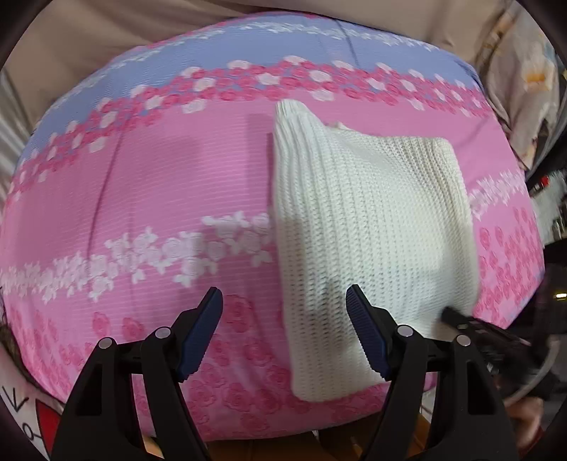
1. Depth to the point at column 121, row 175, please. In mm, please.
around 233 mm
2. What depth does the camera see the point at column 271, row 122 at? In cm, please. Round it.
around 26 cm
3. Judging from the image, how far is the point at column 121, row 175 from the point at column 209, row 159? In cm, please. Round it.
around 13 cm
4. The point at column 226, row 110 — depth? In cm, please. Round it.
around 27 cm
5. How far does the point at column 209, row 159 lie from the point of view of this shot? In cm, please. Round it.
around 24 cm
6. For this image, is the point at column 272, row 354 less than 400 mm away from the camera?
yes
